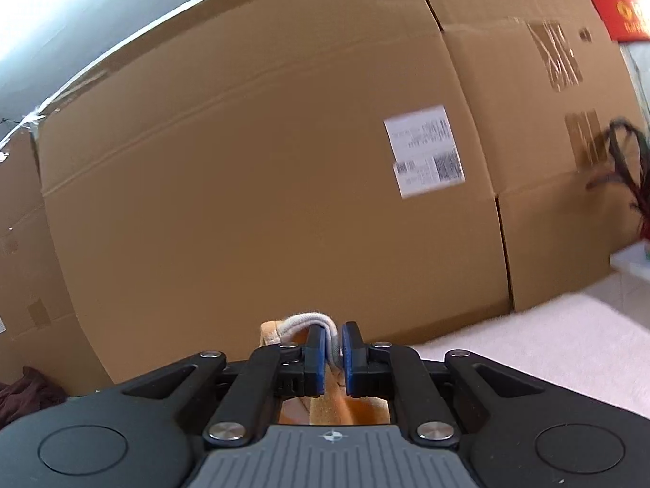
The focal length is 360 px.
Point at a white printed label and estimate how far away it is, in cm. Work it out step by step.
Location: (425, 152)
Opposite edges: (413, 112), (433, 189)
Size in the image = √((433 - 413)² + (189 - 112)²) = 80 px
Physical size ≈ 9.2 cm
Distance from the camera = focal length · physical size / size in the image = 360 · 9.2 / 80 = 41.4 cm
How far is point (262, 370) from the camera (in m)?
0.081
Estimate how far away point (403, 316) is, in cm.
43.6
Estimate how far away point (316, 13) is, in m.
0.370
